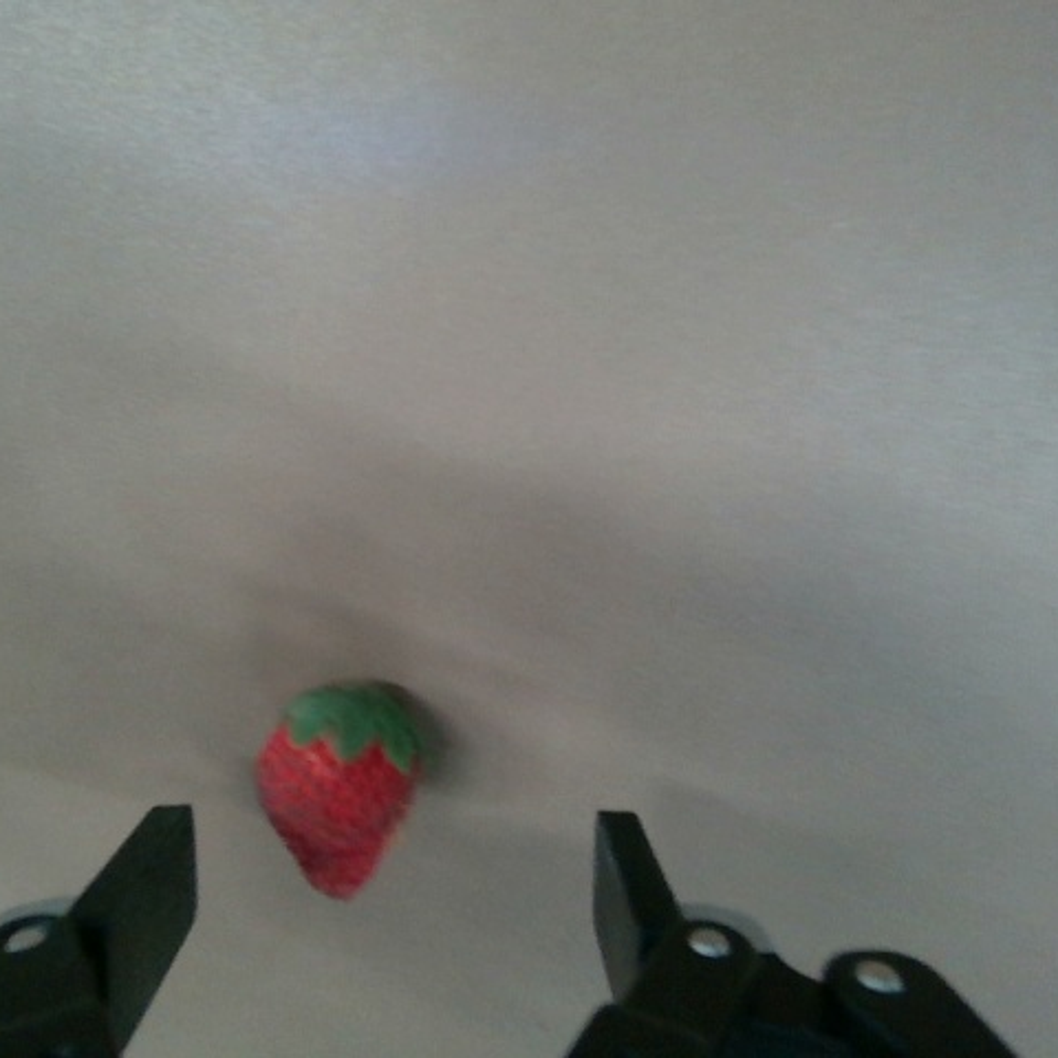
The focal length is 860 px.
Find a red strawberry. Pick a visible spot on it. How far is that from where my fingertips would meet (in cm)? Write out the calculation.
Where the fingertips would meet: at (401, 843), depth ≈ 16.4 cm
Red strawberry: at (342, 761), depth ≈ 15.6 cm
Ahead = object depth − fingertip depth = 15.6 − 16.4 = -0.8 cm
Right of the fingertips ≈ -1.0 cm
Down from the fingertips ≈ -1.8 cm
Distance = √(ahead² + right² + down²) = √((-0.8)² + (-1.0)² + (-1.8)²) = 2.2 cm
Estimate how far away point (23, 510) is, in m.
0.167
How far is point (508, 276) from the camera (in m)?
0.155
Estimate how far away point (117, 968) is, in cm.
11.9
